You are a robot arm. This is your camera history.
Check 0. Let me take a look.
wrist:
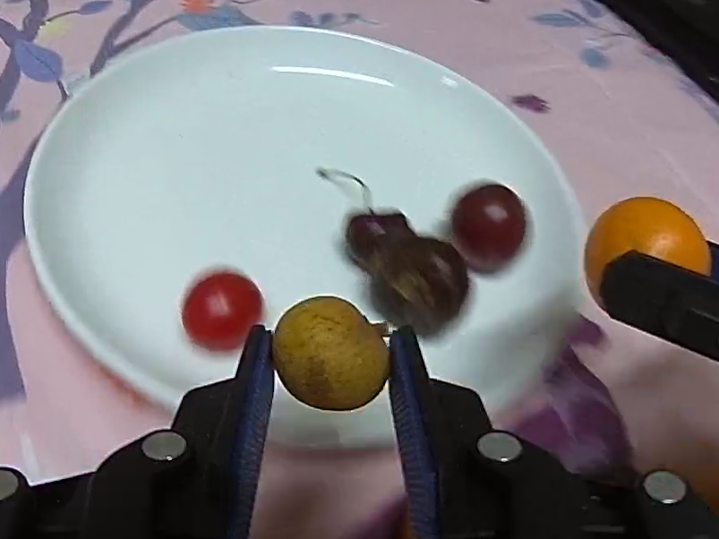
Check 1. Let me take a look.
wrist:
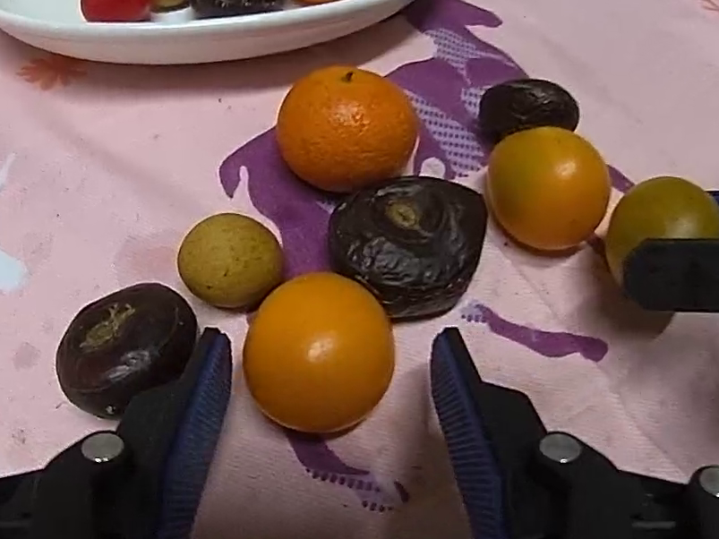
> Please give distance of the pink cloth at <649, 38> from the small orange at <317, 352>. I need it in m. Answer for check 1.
0.260 m or so.
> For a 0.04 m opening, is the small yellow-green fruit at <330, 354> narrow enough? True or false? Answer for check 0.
true
